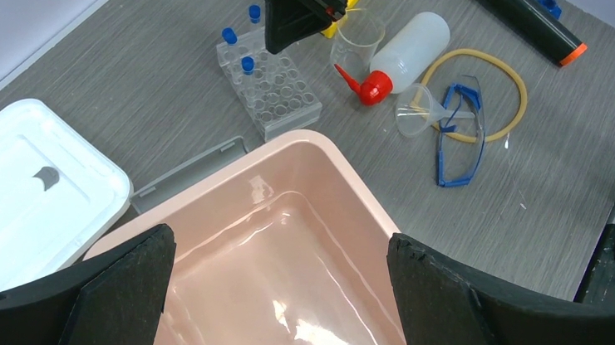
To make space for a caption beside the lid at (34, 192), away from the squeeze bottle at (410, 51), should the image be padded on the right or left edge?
Left

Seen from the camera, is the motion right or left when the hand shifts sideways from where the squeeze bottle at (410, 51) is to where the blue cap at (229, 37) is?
Left

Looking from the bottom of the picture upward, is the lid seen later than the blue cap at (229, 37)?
No

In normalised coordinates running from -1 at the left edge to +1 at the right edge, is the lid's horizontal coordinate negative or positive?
Negative

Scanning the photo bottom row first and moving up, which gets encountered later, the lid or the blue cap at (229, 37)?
The blue cap

